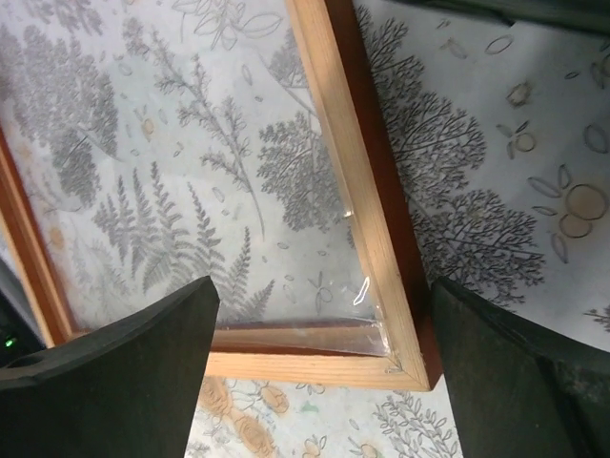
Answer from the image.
Which of point (511, 31) or point (343, 203) is the shorter distance from the camera? point (511, 31)
Which is the far one, point (320, 155) or point (453, 76)? point (320, 155)
Point (65, 206) and point (173, 188): which of them is farther from the lens? point (65, 206)
Can you measure point (422, 336) to point (320, 155)? approx. 3.1 in
Find the distance between point (422, 336) and the camera. approx. 5.7 in
Determine the distance from point (511, 31) to point (65, 206). approx. 11.9 in
What's the length of the vector from point (453, 76) to point (173, 188)? approx. 6.1 in
